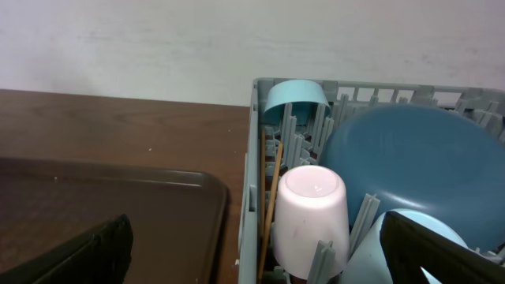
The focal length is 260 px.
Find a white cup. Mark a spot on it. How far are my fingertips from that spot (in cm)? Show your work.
Where the fingertips would meet: at (249, 234), depth ≈ 9.5 cm
White cup: at (311, 204), depth ≈ 19.7 cm
Forward = object depth - fingertip depth = 19.7 - 9.5 = 10.2 cm
Right of the fingertips ≈ 4.7 cm
Down from the fingertips ≈ 1.4 cm
Distance = √(forward² + right² + down²) = √(10.2² + 4.7² + 1.4²) = 11.3 cm
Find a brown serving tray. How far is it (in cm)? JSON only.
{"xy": [61, 196], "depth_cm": 33.4}
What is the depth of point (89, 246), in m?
0.071
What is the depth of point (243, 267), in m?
0.151
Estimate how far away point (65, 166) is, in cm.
37.9
